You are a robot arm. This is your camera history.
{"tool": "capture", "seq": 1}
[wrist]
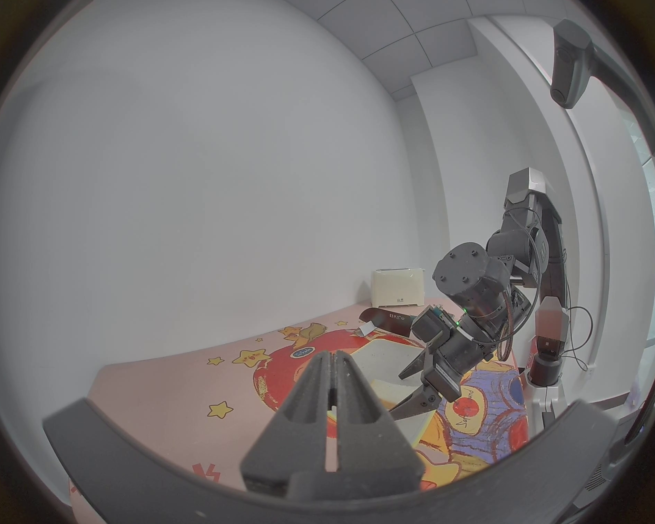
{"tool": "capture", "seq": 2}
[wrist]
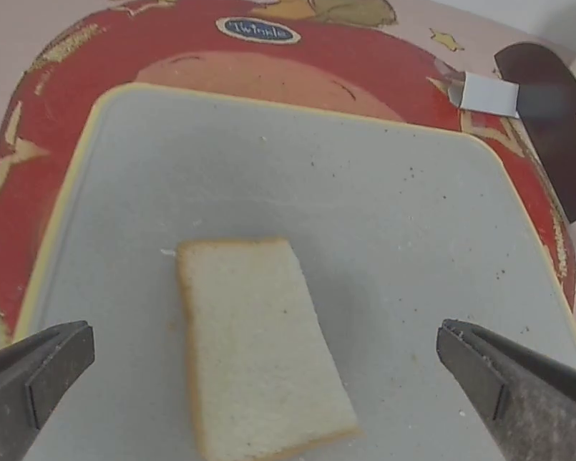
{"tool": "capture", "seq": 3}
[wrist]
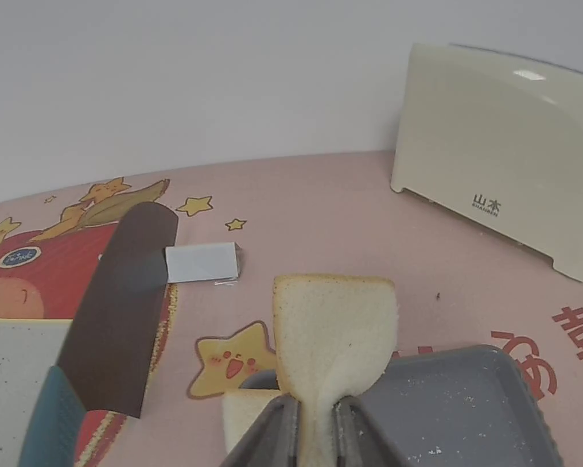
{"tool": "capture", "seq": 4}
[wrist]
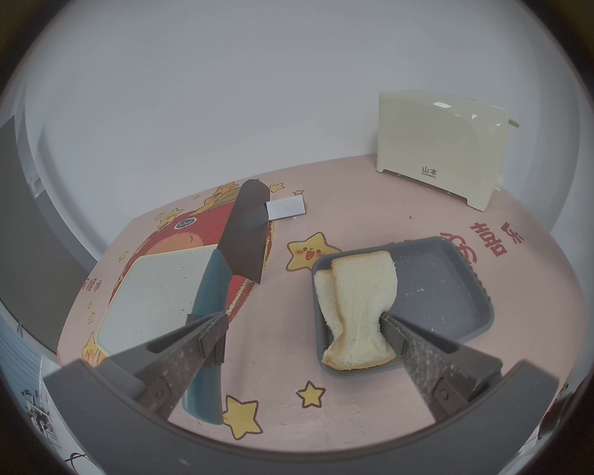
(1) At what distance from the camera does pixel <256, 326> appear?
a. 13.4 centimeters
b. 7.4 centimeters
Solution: a. 13.4 centimeters
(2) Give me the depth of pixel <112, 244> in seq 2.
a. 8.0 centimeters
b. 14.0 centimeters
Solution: b. 14.0 centimeters
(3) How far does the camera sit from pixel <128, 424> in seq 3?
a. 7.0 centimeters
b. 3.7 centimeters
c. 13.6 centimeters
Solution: c. 13.6 centimeters
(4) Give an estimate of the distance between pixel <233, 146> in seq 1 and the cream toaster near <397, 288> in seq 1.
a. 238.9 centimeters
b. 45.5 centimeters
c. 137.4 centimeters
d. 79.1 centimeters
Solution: d. 79.1 centimeters
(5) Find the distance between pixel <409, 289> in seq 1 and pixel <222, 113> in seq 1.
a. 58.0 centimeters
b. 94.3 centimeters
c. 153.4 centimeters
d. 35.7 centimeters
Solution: b. 94.3 centimeters
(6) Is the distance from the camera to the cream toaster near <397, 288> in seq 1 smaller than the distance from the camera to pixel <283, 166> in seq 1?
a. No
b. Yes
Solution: a. No
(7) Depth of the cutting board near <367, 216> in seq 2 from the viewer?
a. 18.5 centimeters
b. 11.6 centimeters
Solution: a. 18.5 centimeters
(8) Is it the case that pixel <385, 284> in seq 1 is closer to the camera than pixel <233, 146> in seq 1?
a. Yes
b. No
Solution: b. No
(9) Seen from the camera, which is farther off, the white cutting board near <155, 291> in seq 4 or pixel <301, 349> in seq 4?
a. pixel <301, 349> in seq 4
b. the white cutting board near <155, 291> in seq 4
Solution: b. the white cutting board near <155, 291> in seq 4
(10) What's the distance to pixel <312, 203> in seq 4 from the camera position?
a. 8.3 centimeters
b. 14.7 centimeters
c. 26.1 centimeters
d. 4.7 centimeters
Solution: c. 26.1 centimeters
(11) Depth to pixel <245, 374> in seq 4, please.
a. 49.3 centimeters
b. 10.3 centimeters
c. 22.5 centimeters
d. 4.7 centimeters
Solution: b. 10.3 centimeters
